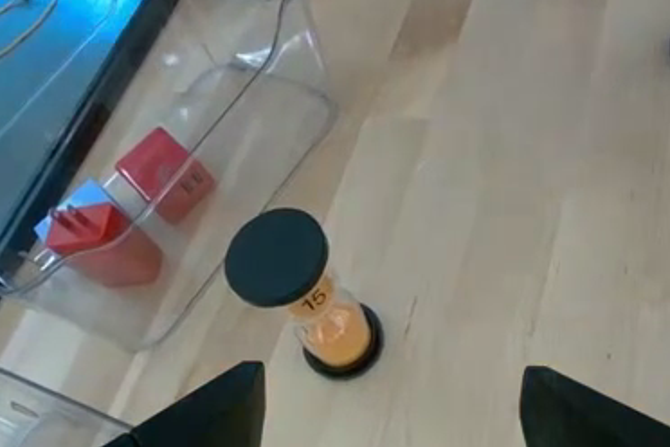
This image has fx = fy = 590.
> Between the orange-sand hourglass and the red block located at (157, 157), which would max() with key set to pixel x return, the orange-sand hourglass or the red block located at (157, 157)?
the orange-sand hourglass
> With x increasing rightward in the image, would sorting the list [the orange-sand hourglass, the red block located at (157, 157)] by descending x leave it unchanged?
yes
